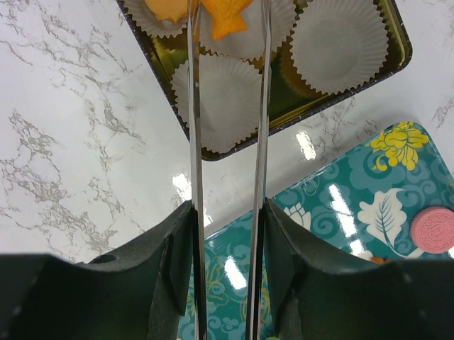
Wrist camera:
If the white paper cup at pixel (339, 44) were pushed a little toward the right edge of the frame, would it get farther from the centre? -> yes
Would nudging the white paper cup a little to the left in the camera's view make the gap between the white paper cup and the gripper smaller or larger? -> smaller
